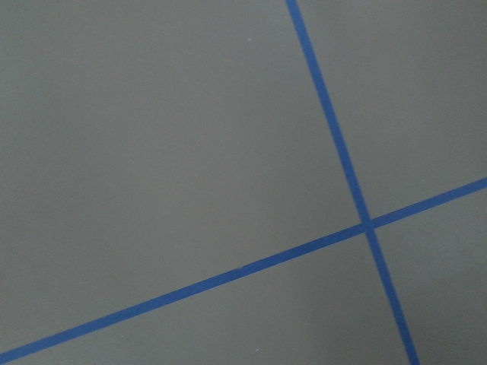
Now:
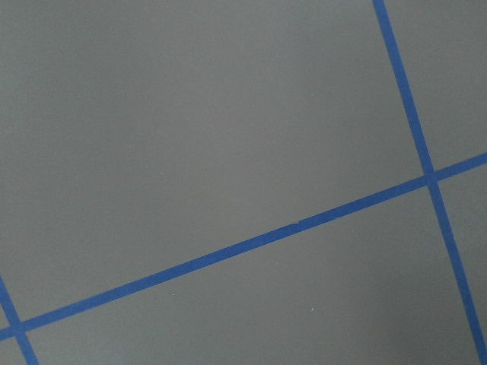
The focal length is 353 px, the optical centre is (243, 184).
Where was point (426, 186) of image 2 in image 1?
[363, 233]
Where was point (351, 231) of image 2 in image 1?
[293, 275]
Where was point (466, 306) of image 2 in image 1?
[404, 347]
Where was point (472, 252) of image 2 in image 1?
[409, 295]
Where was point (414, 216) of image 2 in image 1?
[352, 261]
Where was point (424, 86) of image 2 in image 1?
[360, 139]
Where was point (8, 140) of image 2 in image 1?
out of view
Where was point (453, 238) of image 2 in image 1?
[391, 281]
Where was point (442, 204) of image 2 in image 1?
[379, 249]
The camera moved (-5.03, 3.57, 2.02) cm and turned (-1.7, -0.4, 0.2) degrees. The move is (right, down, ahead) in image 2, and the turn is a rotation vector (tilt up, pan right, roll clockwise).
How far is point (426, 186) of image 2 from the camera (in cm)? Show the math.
Same point in image 1: (363, 233)
Lens distortion: small
Without the rotation = (363, 233) rotated by (1.7, 0.4, -0.2) degrees = (365, 222)
Parallax in x = 365 - 426 = -61 px
Pixels from centre = 365 - 243 = 122 px
Depth = (focal length * move right - pixels from centre * move ahead) / parallax = (353 * (-5.03) - 122 * 2.02) / (-61) = (-1775.59 - 246.44) / (-61) = -2022.03 / (-61) = 33.1 cm
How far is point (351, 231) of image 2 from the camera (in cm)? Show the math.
Same point in image 1: (293, 275)
Lens distortion: small
Without the rotation = (293, 275) rotated by (1.7, 0.4, -0.2) degrees = (295, 264)
Parallax in x = 295 - 351 = -56 px
Pixels from centre = 295 - 243 = 52 px
Depth = (focal length * move right - pixels from centre * move ahead) / parallax = (353 * (-5.03) - 52 * 2.02) / (-56) = (-1775.59 - 105.04) / (-56) = -1880.63 / (-56) = 33.6 cm
